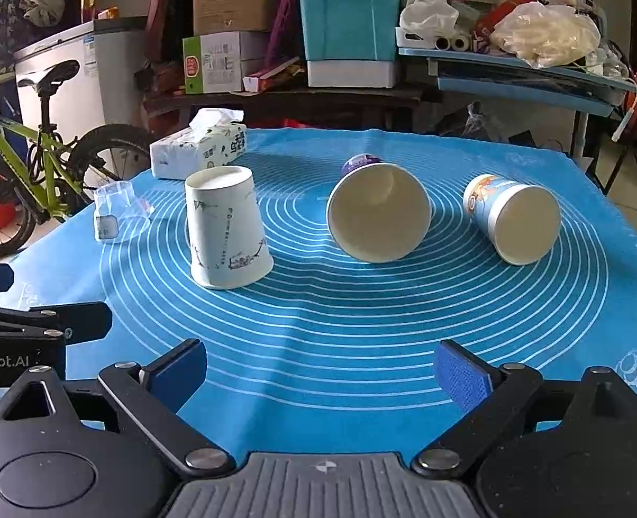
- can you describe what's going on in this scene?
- a gripper with two black jaws is facing a table covered in a blue cloth with white curved lines. a few paper cups, a clear plastic cup and a box of tissues are on it. behind the table there's a bike and a cluttered mix of boxes, bags and shelves.
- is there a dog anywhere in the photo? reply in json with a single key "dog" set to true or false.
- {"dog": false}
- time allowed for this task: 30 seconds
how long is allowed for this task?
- you've got 30 seconds for this task.
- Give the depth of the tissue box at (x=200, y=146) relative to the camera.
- It's roughly 47.4cm from the lens.
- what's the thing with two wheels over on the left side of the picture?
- a green bicycle
